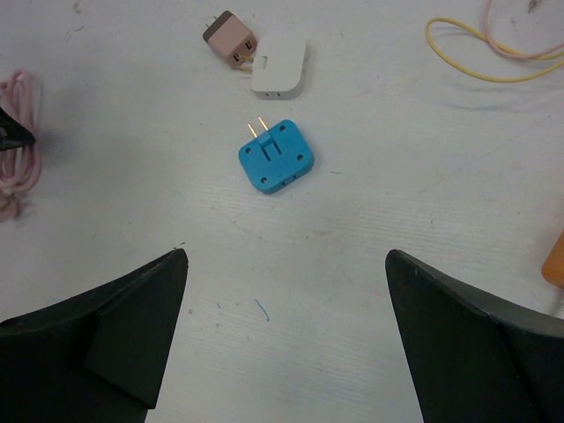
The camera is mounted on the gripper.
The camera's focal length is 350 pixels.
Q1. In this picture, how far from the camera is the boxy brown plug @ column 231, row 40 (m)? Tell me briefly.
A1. Estimated at 0.355m.

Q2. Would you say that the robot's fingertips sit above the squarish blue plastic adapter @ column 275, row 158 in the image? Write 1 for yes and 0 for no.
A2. 0.

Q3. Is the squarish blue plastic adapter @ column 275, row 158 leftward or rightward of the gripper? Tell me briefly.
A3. Left for the squarish blue plastic adapter @ column 275, row 158.

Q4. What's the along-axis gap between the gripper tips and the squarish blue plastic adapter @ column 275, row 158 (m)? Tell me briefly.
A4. Something like 0.170m.

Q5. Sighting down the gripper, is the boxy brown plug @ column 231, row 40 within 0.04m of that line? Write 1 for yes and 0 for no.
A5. 0

